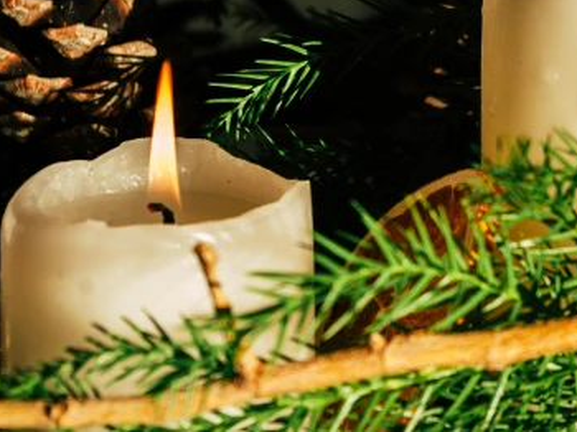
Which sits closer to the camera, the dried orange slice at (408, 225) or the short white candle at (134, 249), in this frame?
short white candle
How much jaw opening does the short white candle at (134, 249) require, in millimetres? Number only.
67
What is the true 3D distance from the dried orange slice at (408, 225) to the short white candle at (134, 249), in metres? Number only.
0.089
